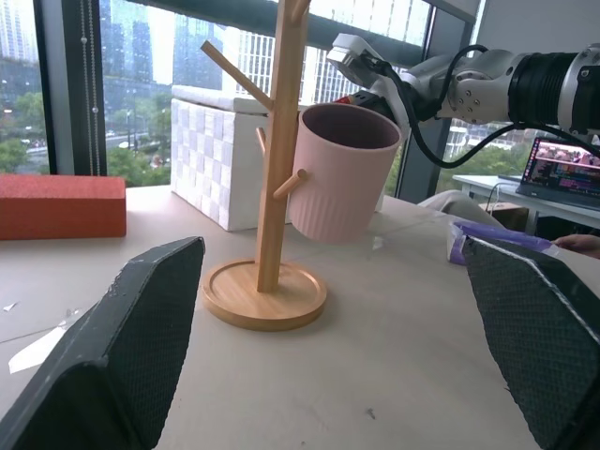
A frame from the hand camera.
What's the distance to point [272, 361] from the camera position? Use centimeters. 29.0cm
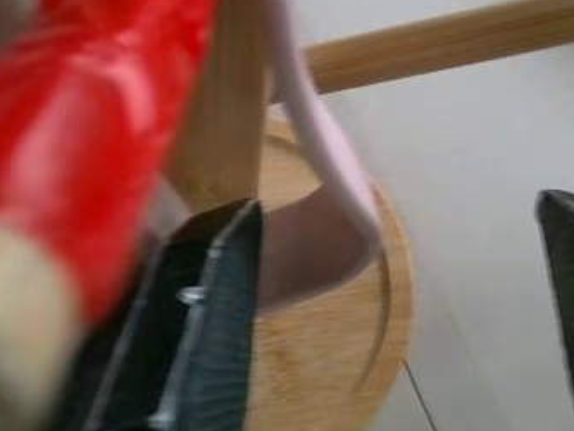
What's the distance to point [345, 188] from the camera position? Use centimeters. 10.7cm
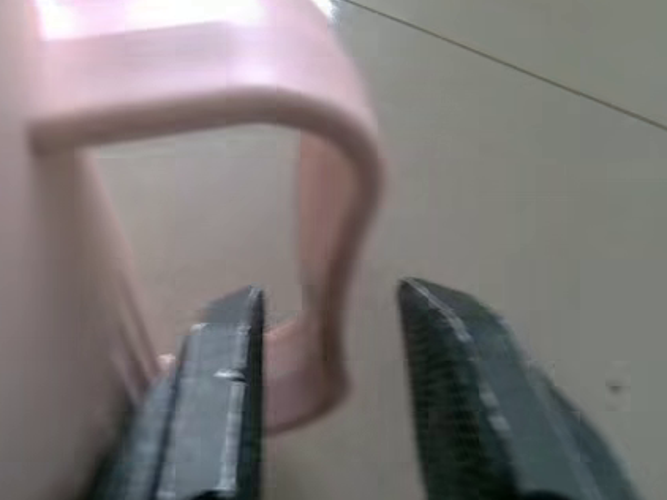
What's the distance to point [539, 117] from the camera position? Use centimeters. 16.5cm
